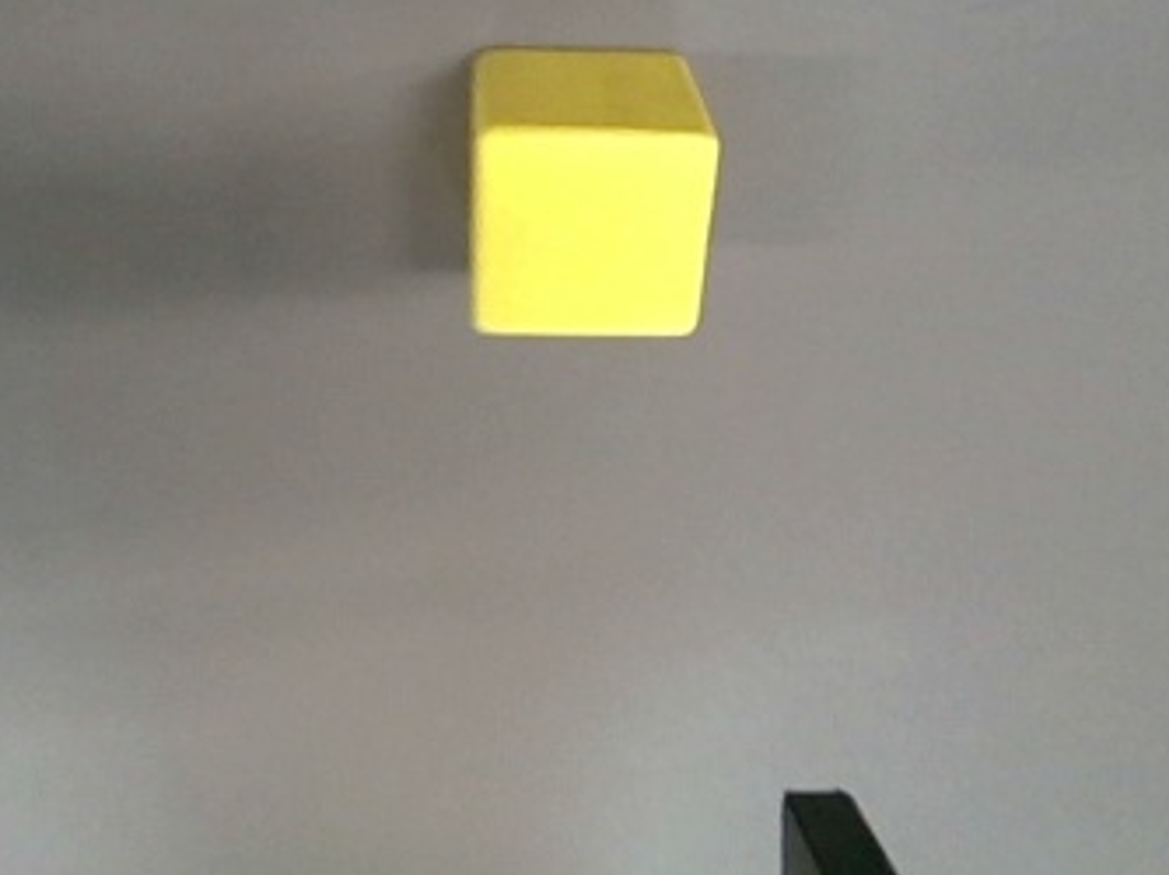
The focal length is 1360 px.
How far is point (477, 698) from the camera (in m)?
0.42
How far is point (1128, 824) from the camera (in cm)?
45.7
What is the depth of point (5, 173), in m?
0.33
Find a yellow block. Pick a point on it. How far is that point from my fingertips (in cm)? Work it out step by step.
Where the fingertips would meet: at (385, 820), depth: about 16.4 cm
Yellow block: at (593, 138), depth: about 26.3 cm
Ahead = object depth - fingertip depth = 26.3 - 16.4 = 9.9 cm
Right of the fingertips: about 3.4 cm
Down from the fingertips: about -9.6 cm
Total distance = sqrt(ahead^2 + right^2 + down^2) = sqrt(9.9^2 + 3.4^2 + (-9.6)^2) = 14.2 cm
